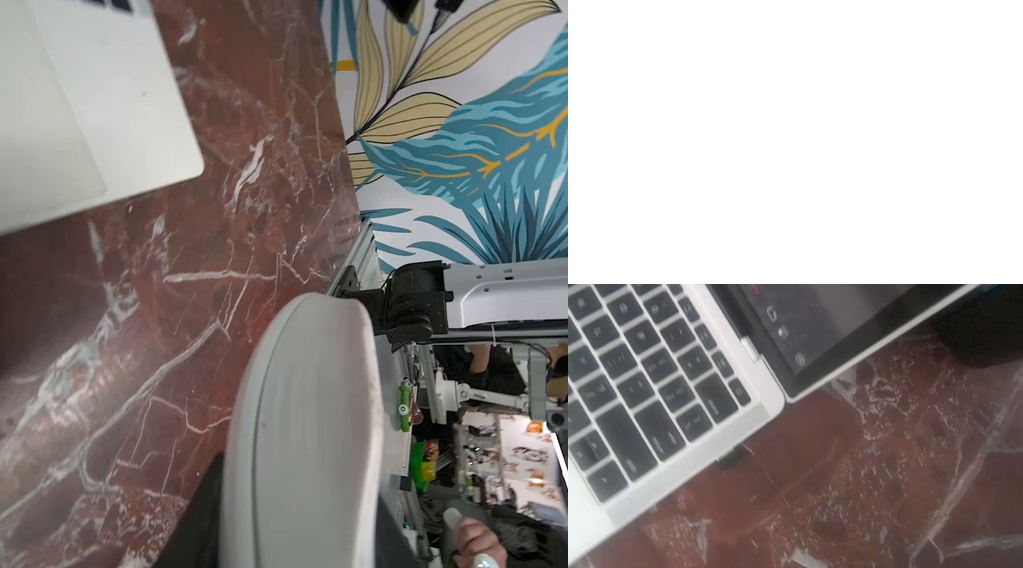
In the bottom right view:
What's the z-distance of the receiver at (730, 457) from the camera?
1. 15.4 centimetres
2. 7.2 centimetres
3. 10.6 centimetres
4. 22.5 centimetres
4
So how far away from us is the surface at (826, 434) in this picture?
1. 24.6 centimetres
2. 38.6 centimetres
1
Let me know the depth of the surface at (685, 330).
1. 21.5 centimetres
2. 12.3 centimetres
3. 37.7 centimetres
1
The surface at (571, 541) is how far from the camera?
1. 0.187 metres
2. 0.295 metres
1
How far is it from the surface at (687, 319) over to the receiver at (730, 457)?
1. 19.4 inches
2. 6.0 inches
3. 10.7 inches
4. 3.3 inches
4
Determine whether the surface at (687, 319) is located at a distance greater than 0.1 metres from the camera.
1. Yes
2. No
1
